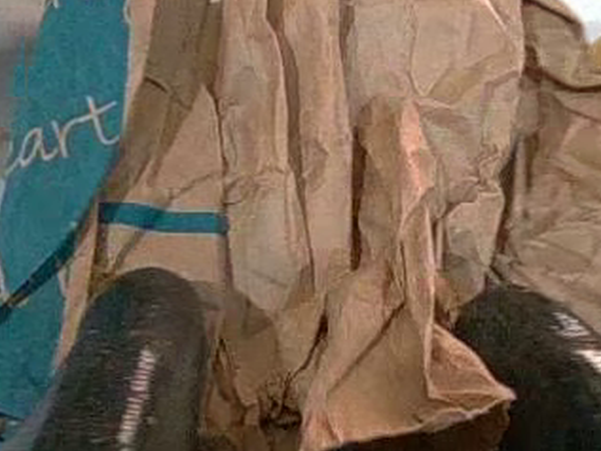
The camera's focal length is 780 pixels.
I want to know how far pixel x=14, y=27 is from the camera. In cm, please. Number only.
14.4

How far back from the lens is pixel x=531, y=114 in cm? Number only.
13.5

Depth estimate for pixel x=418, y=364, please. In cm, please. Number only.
8.2

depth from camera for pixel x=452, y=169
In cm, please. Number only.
11.3

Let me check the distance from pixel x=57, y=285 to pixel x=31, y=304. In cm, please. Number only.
0.4

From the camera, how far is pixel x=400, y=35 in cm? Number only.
12.0

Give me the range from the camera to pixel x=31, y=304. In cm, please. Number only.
10.2

